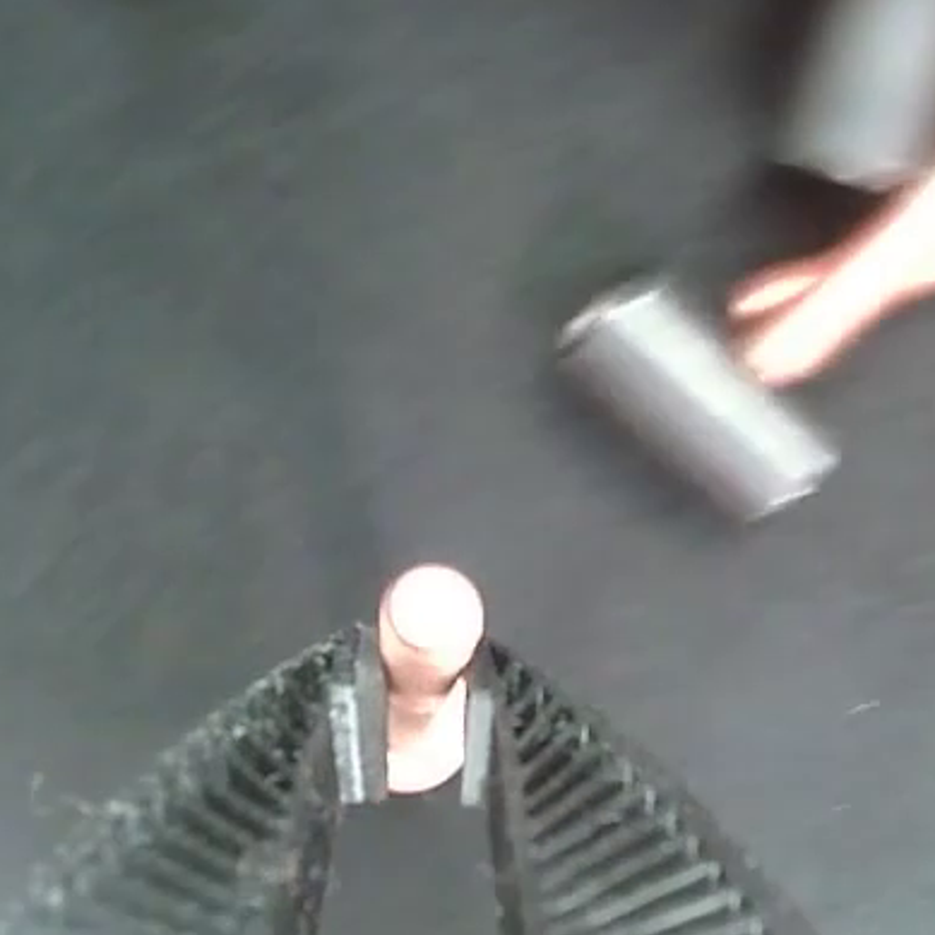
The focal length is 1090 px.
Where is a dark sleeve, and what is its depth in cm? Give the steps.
Pixel: (686, 402)
Edge pixels: (592, 302), (789, 503)
Size in pixels = √((789 - 592)² + (503 - 302)²) = 281 px
True size ≈ 4.2 cm
Depth = focal length × true size / size in pixels = 1090 × 4.2 / 281 = 16.3 cm
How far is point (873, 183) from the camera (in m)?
0.152
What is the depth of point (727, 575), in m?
0.182
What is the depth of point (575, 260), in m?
0.167
